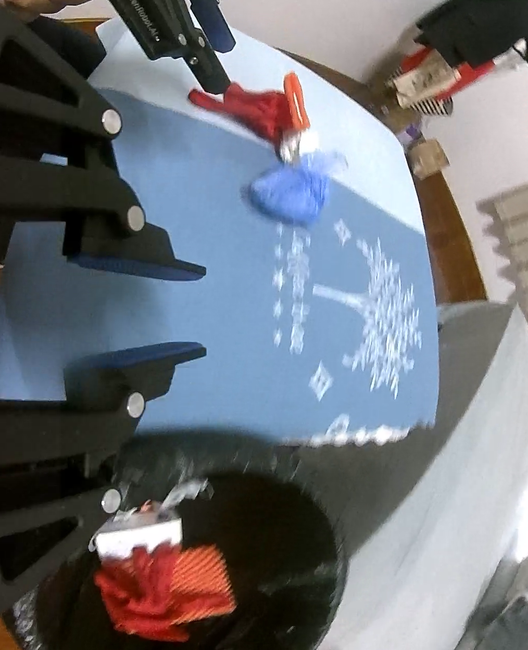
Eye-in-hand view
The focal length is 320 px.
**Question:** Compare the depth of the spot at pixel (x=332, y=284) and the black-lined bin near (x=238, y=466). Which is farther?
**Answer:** The spot at pixel (x=332, y=284).

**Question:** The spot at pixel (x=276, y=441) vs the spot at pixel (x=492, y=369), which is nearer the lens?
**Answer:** The spot at pixel (x=276, y=441).

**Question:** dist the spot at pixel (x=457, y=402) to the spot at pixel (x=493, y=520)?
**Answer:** Approx. 54.9 centimeters.

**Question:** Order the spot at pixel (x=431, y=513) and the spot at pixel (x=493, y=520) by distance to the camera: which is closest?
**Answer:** The spot at pixel (x=431, y=513).

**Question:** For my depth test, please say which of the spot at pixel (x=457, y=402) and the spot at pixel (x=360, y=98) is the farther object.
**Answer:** The spot at pixel (x=360, y=98).

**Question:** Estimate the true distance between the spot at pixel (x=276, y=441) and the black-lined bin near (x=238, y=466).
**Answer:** Approx. 6.6 centimeters.

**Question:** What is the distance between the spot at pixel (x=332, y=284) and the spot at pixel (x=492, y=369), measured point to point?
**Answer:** Approx. 88.6 centimeters.

